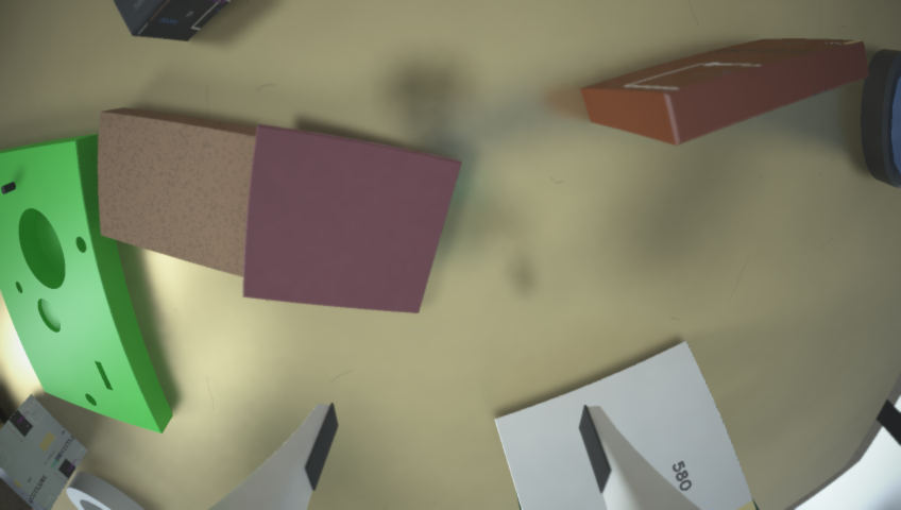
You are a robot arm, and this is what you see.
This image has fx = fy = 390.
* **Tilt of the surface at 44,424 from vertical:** 0°
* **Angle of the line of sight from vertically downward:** 24°
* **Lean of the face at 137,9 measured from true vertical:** 90°
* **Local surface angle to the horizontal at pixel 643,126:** 90°
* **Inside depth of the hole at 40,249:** 1.5 cm
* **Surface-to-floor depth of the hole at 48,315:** 0.4 cm
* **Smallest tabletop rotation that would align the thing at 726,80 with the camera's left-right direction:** 22°
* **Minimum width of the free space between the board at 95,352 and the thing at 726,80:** 20.3 cm
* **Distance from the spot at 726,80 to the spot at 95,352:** 28.8 cm
